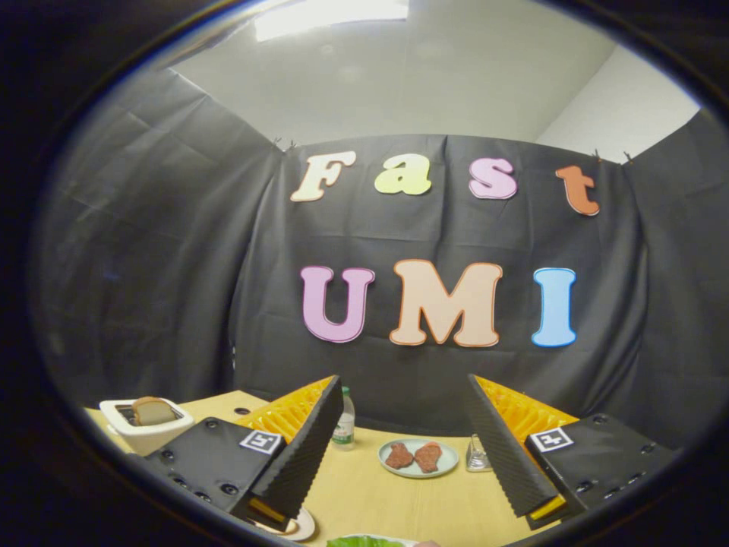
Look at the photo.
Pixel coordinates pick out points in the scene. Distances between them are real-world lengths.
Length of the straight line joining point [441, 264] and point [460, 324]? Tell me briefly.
Between point [441, 264] and point [460, 324], the distance is 9.0 in.
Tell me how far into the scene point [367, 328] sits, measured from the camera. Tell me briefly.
Point [367, 328] sits 31.7 in from the camera.
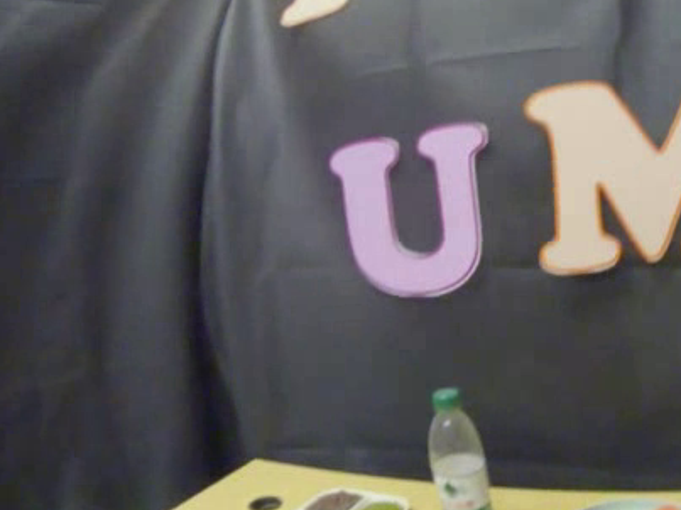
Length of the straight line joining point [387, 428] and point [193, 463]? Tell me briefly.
Between point [387, 428] and point [193, 463], the distance is 16.5 in.
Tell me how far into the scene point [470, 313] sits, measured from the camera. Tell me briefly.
Point [470, 313] sits 32.7 in from the camera.
